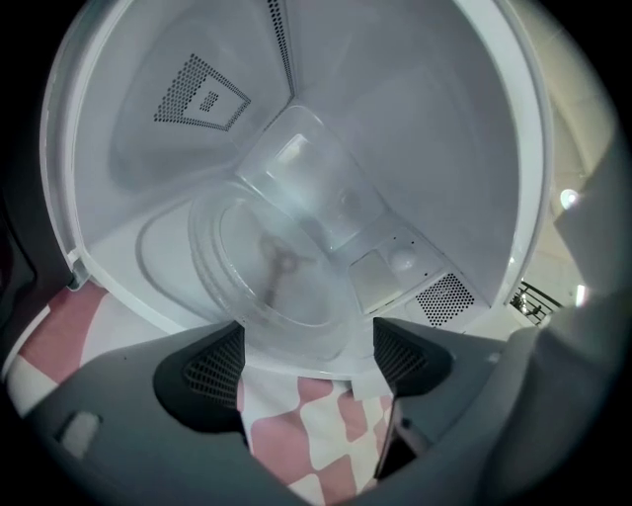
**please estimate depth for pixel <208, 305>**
I'd say 0.096 m.

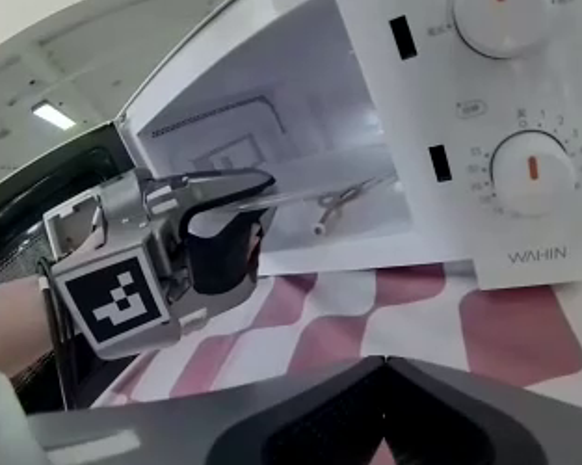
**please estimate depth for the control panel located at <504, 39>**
I'd say 0.071 m.

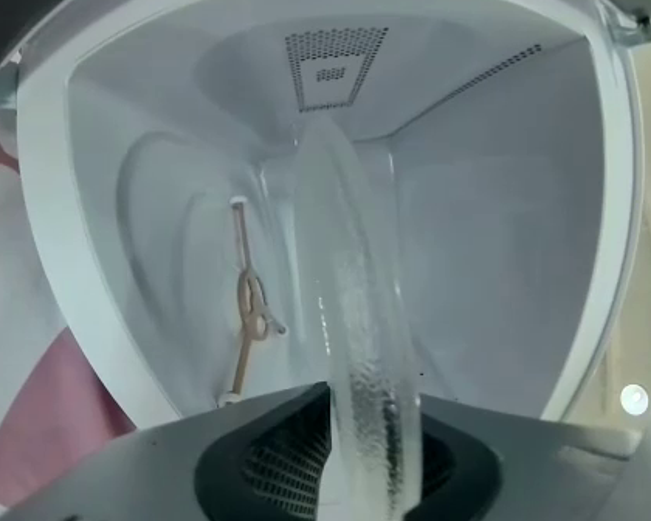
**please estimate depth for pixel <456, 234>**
I'd say 0.195 m.

